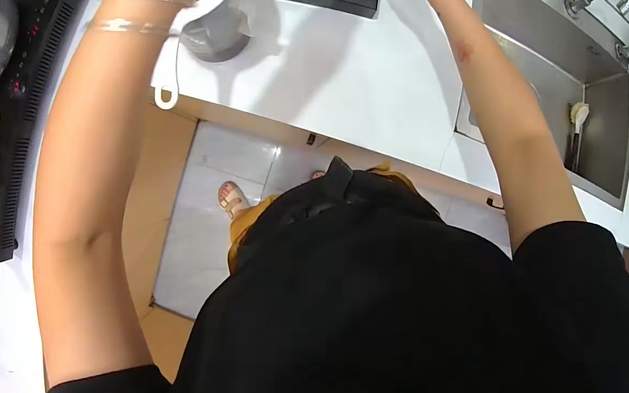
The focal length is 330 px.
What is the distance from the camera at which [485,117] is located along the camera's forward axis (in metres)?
0.33

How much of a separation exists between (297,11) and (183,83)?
0.22 metres

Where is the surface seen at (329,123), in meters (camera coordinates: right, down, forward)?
(0.025, -0.112, 0.509)

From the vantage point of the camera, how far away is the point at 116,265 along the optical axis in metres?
0.20

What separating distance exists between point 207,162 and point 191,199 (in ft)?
0.54

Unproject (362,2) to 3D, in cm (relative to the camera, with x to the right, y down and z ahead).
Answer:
(8.7, -30.6, 46.3)

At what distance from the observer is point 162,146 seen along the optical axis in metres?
1.13

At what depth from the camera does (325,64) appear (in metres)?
0.50

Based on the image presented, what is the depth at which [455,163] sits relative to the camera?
532 millimetres

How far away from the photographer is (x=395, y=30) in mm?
501

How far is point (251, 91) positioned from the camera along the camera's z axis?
19.47 inches

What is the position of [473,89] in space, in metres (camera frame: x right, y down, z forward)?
(0.187, -0.116, 0.334)

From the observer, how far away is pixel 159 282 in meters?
1.27

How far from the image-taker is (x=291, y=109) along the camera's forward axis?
1.647 feet
